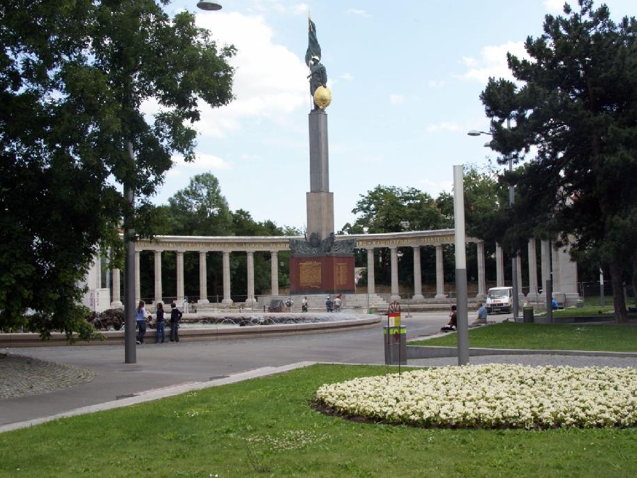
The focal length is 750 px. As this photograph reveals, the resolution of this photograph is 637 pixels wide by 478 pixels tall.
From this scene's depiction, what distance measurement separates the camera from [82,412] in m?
13.0

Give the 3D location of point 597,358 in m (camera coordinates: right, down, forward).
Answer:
(7.34, 3.14, 19.97)

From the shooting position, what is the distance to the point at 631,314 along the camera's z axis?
136 feet

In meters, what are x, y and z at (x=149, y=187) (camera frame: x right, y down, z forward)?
(-4.37, -1.34, 19.48)

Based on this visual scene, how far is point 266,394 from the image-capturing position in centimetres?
1381

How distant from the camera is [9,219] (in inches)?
696

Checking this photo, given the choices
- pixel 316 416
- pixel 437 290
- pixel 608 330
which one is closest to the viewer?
pixel 316 416

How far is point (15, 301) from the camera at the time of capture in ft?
56.3

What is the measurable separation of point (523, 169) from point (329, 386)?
25.3 meters

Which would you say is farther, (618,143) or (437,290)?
(437,290)

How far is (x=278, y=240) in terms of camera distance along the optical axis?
7513 cm

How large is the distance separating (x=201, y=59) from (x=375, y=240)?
185 ft

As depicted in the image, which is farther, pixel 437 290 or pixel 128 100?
pixel 437 290

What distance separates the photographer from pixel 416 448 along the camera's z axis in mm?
8832

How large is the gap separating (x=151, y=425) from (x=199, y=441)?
1.53 m

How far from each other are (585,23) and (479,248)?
39.2m

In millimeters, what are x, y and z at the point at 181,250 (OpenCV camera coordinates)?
(-13181, 1143, 72546)

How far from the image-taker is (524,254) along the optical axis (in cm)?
3984

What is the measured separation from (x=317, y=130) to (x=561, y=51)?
21625mm

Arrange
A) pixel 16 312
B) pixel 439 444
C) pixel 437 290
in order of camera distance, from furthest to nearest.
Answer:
pixel 437 290, pixel 16 312, pixel 439 444

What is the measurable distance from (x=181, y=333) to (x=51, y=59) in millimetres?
15914

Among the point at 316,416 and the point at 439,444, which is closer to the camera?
the point at 439,444

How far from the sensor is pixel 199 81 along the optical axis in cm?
1961
